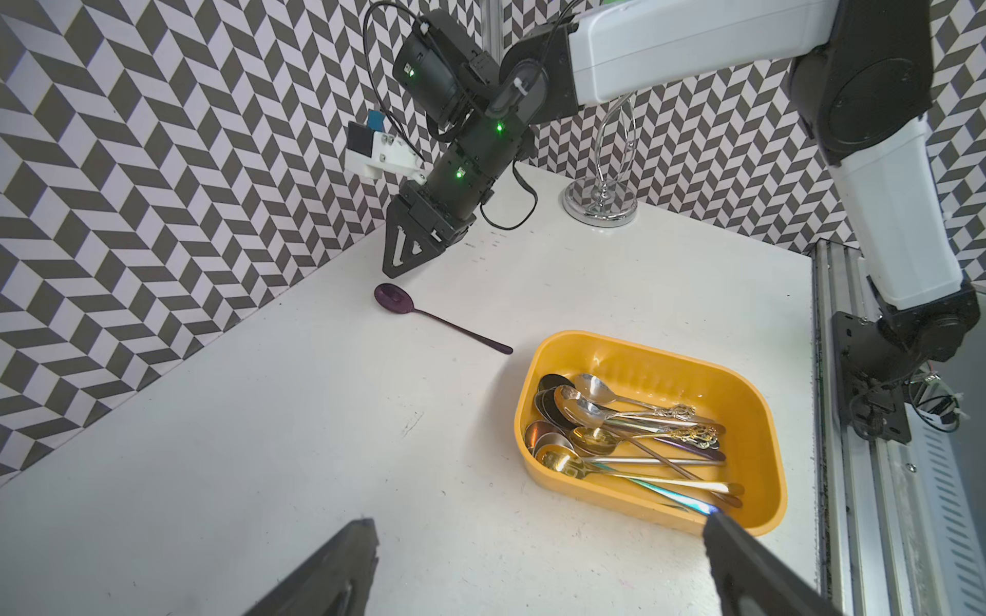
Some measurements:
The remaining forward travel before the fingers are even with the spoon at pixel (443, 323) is 14.3 in.
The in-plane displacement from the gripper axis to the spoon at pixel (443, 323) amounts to 3.9 in to the left and 4.9 in down.
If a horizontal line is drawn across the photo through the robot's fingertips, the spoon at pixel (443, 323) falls above it.
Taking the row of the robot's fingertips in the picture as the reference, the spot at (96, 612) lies below it.
